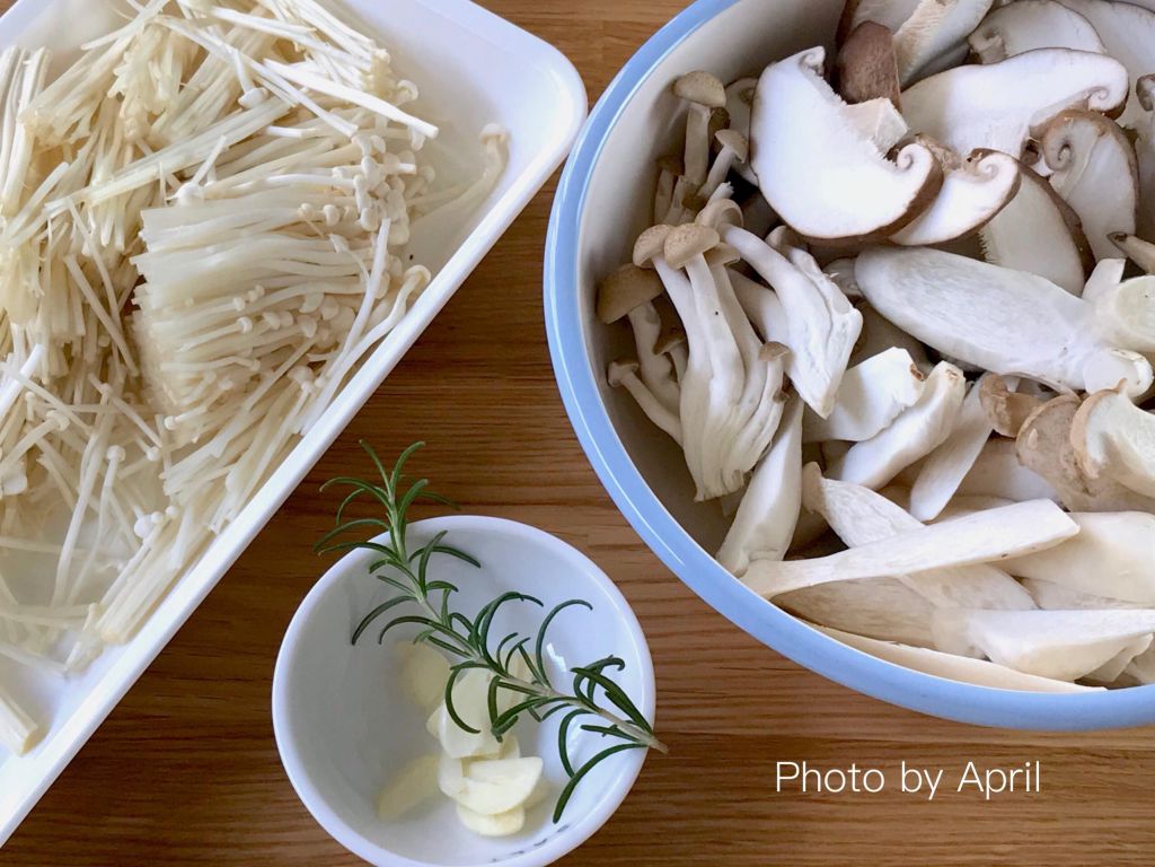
the brown mushroom cap seen at x=867, y=66 depth (from camera): 15.3 in
the rosemary sprig seen at x=479, y=625 distance from lens: 14.9 in
measured distance the spot at x=654, y=374 to the sliced king oyster mushroom seen at x=1011, y=97: 4.6 in
